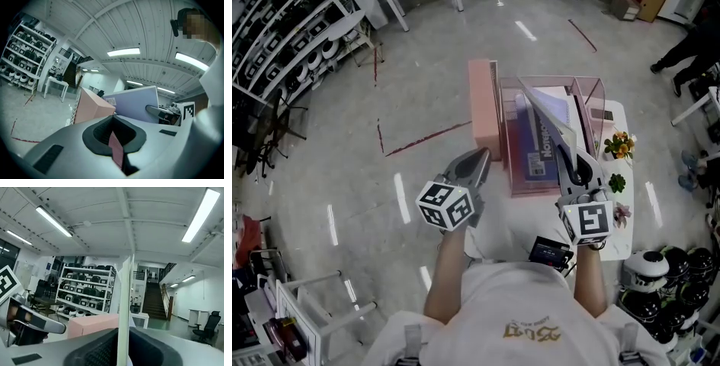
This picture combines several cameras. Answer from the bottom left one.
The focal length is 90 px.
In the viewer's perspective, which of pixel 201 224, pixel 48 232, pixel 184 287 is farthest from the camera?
pixel 184 287

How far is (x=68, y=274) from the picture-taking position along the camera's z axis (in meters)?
3.648

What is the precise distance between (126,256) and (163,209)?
2.036 m

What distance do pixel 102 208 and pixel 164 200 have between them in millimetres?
1268

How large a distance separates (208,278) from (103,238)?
433.0 cm

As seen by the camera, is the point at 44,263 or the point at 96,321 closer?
the point at 96,321

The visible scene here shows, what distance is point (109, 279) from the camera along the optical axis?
287.9cm

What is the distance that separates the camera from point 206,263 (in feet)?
7.584

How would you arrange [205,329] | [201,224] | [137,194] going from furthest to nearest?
[205,329] → [137,194] → [201,224]

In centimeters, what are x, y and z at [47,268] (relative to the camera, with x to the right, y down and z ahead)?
(-442.3, -55.1, 585.8)

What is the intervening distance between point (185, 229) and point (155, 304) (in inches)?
158.27

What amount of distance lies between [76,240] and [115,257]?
5.225ft

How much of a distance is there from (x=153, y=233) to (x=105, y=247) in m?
1.890

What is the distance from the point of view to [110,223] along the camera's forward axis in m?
2.245

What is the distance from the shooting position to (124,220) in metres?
1.763

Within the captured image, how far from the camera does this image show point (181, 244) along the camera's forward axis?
2.178 m

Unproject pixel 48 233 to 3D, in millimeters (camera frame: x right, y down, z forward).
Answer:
(-2458, -1646, 3178)

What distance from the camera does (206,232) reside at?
1.410 metres

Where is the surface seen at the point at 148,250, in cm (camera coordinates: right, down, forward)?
(125.5, -93.8, 304.5)

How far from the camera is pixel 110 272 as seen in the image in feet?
9.483

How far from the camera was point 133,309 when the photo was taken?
7.824 ft

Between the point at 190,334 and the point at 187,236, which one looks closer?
the point at 187,236

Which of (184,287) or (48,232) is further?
(184,287)
